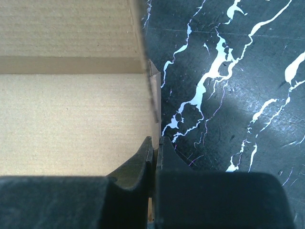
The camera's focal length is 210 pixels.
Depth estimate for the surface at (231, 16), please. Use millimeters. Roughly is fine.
approx. 171 millimetres

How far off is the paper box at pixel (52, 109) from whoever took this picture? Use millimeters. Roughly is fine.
approx. 175 millimetres

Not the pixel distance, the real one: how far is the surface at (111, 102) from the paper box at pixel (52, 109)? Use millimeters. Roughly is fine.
approx. 50 millimetres

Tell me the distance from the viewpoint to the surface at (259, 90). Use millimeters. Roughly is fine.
approx. 166 millimetres

